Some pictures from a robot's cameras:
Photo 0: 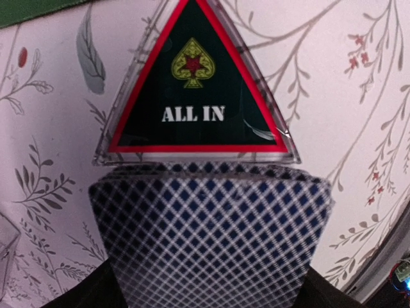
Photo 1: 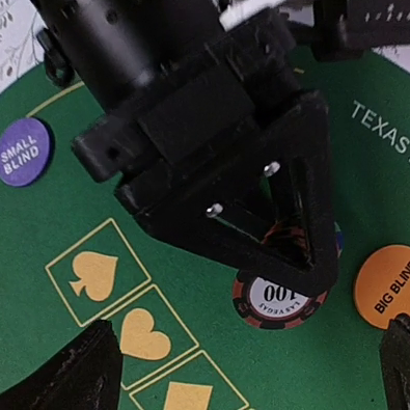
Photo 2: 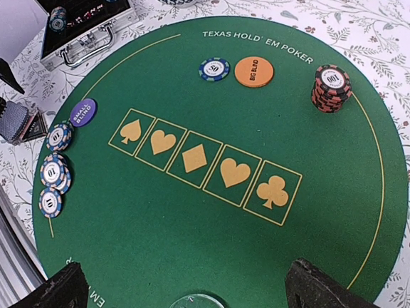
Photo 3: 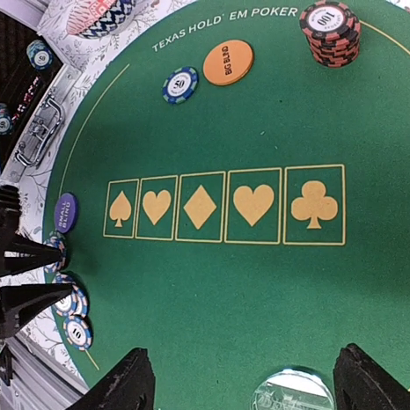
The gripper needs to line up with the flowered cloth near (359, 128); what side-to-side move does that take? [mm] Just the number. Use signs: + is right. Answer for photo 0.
+59

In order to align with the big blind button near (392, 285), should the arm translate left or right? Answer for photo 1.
right

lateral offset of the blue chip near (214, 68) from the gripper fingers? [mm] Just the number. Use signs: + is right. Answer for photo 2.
+39

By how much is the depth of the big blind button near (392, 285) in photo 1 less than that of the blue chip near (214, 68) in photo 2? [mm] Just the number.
121

